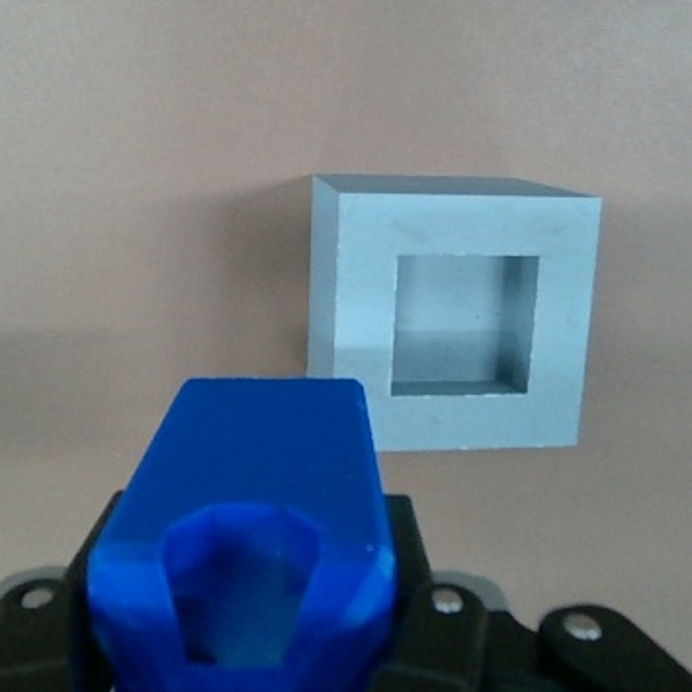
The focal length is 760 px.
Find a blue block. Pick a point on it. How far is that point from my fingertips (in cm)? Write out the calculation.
Where the fingertips would meet: at (272, 516), depth ~ 15.5 cm
Blue block: at (239, 579), depth ~ 12.1 cm
Forward = object depth - fingertip depth = 12.1 - 15.5 = -3.4 cm
Right of the fingertips ~ -0.3 cm
Down from the fingertips ~ -0.1 cm
Straight-line distance = sqrt(forward**2 + right**2 + down**2) = sqrt((-3.4)**2 + (-0.3)**2 + (-0.1)**2) = 3.4 cm
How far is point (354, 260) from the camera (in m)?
0.243
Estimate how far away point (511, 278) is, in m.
0.264
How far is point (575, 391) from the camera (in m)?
0.263
